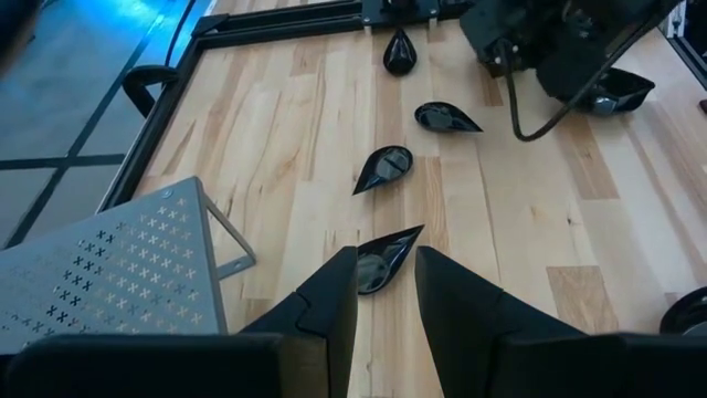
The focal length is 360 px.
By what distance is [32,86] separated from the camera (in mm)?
2459

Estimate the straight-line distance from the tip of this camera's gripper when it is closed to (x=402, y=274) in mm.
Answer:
253

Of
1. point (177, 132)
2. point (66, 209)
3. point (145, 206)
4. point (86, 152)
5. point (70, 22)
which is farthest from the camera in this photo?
point (70, 22)

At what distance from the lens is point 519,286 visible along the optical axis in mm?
331

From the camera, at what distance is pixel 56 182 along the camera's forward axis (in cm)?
185.3

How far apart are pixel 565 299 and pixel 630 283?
60 millimetres

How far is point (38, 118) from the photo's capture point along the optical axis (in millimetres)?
2219

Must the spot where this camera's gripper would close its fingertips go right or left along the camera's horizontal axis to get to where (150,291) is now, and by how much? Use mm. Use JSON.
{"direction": "left", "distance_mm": 144}

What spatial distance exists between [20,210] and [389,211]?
7.232ft

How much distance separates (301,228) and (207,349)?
1.224 ft

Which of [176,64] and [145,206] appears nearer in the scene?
[145,206]

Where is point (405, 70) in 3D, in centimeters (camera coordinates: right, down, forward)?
(7.4, -19.6, 52.8)

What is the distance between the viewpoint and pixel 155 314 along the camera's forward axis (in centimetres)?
22.2

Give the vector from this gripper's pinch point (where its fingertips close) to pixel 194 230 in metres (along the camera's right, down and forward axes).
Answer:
(-0.125, 0.001, 0.145)

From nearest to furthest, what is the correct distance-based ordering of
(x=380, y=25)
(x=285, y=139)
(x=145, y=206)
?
(x=145, y=206) < (x=285, y=139) < (x=380, y=25)

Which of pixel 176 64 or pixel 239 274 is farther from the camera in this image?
pixel 176 64

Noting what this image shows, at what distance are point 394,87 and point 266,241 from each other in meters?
0.28

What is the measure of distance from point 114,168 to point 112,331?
6.503 feet

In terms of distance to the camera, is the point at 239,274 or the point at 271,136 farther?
the point at 271,136

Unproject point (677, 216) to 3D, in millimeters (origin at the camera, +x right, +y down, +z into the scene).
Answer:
(313, 13, 344)

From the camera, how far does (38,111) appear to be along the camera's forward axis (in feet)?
7.47

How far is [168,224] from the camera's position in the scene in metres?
0.26

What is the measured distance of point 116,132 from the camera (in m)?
2.02

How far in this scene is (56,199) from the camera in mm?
1782

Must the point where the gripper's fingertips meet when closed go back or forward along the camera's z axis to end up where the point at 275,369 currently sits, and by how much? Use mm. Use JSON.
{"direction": "back", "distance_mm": 74}

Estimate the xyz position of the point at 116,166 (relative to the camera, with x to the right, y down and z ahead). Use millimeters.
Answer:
(-1253, -190, 1855)

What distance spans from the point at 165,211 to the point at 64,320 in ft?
0.30
